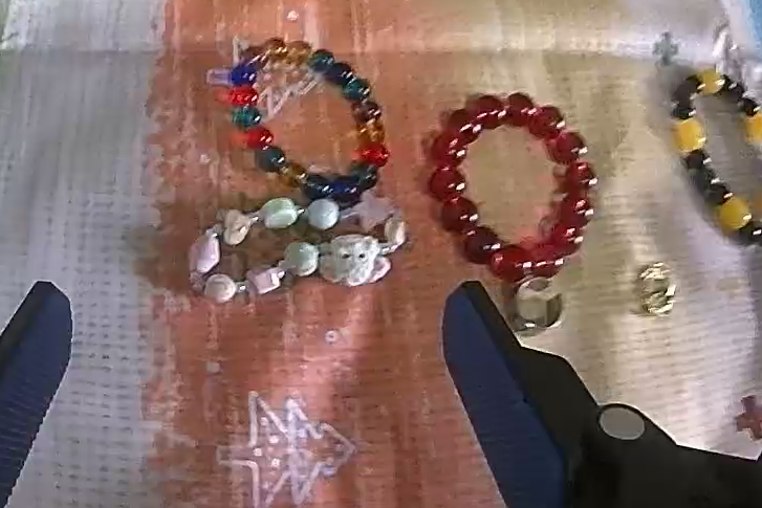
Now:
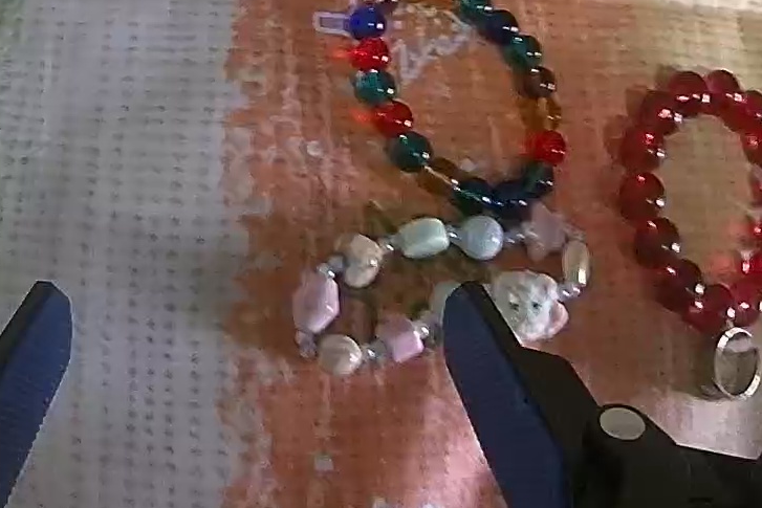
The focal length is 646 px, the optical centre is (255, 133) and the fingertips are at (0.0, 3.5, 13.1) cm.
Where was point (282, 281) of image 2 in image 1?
[182, 243]
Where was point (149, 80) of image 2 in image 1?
[93, 116]
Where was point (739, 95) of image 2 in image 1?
[533, 110]
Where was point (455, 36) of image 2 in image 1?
[308, 82]
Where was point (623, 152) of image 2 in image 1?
[433, 155]
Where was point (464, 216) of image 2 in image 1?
[310, 200]
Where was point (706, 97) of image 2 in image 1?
[504, 113]
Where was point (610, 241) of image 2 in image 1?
[427, 217]
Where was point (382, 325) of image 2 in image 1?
[250, 270]
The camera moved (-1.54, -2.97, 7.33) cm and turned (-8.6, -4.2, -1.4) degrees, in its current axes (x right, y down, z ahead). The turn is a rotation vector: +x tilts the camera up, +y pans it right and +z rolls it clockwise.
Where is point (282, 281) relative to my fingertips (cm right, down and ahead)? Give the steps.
Same point in image 1: (182, 243)
Lens distortion: small
Corrected for the turn = (182, 243) rotated by (8.6, 4.2, 1.4) degrees = (229, 143)
Shift in y = 143 − 281 = -138 px
Pixels from centre = 143 − 133 = 10 px
Depth = (focal length × move down − pixels from centre × move ahead) / shift = (646 × (-2.97) − 10 × 7.33) / (-138) = (-1918.62 − 73.3) / (-138) = -1991.92 / (-138) = 14.4 cm
Right of the camera = (x − centre x) × depth / focal length = (282 − 255) × 14.4 / 646 = 0.6 cm
Down from the camera = (y − centre y) × depth / focal length = (281 − 133) × 14.4 / 646 = 3.3 cm
From the fingertips = (right, down, depth) − fingertips = (0.6, 3.3, 14.4) − (0.0, 3.5, 13.1) = (0.6, -0.2, 1.3) cm
Would closing now pinch that exact spot? maybe
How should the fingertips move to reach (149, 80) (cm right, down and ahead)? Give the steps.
Same point in image 1: (93, 116)
Lens distortion: small
Corrected for the turn = (93, 116) rotated by (8.6, 4.2, 1.4) degrees = (142, 15)
Shift in y = 15 − 80 = -65 px
Pixels from centre = 15 − 133 = -118 px
Depth = (focal length × move down − pixels from centre × move ahead) / shift = (646 × (-2.97) − (-118) × 7.33) / (-65) = (-1918.62 − (-864.94)) / (-65) = -1053.68 / (-65) = 16.2 cm
Right of the camera = (x − centre x) × depth / focal length = (149 − 255) × 16.2 / 646 = -2.7 cm
Down from the camera = (y − centre y) × depth / focal length = (80 − 133) × 16.2 / 646 = -1.3 cm
From the fingertips = (right, down, depth) − fingertips = (-2.7, -1.3, 16.2) − (0.0, 3.5, 13.1) = (-2.7, -4.8, 3.1) cm
Would closing now pinch that exact spot? no
